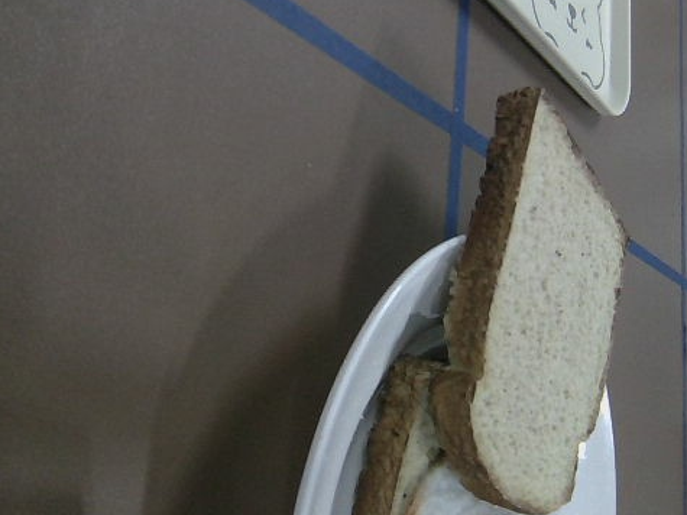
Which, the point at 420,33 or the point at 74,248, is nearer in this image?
the point at 74,248

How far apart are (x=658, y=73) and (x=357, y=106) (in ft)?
1.429

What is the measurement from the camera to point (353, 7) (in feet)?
0.801

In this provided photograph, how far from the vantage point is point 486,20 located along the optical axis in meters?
0.328

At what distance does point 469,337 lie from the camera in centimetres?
20.9

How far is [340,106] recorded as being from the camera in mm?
236

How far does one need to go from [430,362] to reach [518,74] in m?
0.196

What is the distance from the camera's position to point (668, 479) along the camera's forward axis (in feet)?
1.767

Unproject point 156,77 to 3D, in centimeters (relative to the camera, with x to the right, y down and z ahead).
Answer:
(-4.9, -4.8, 17.5)

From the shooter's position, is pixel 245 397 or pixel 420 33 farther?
pixel 420 33

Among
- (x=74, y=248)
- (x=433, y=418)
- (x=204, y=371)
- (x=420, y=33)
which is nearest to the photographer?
(x=74, y=248)

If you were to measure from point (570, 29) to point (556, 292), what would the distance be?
22.7cm

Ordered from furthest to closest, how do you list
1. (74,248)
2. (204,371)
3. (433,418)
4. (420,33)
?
(420,33) → (433,418) → (204,371) → (74,248)

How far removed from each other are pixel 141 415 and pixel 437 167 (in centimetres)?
16.8

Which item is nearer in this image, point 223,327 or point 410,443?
point 223,327

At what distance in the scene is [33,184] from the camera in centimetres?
14.8

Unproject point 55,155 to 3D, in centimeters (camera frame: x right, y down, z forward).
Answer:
(-6.6, -2.4, 15.2)

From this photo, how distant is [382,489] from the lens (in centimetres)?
21.1

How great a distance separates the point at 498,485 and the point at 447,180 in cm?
12.9

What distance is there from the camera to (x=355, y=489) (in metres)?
0.217

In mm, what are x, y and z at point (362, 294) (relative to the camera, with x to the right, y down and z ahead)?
(7, 13, 241)

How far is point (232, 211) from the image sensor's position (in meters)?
0.194

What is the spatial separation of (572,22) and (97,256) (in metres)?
0.353
